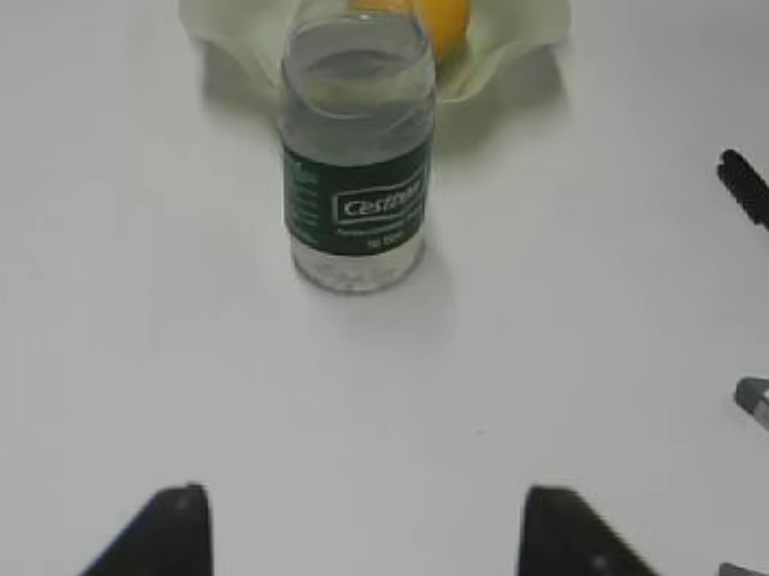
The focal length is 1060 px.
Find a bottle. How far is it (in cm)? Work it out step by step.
Location: (360, 59)
Edge pixels: (282, 89), (432, 89)
Size in the image = 432 - 282 = 150 px
True size ≈ 5.7 cm
Distance = focal length · true size / size in the image = 1060 · 5.7 / 150 = 40.3 cm
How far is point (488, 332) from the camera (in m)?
0.457
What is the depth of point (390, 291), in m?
0.473
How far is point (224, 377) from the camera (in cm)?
44.0
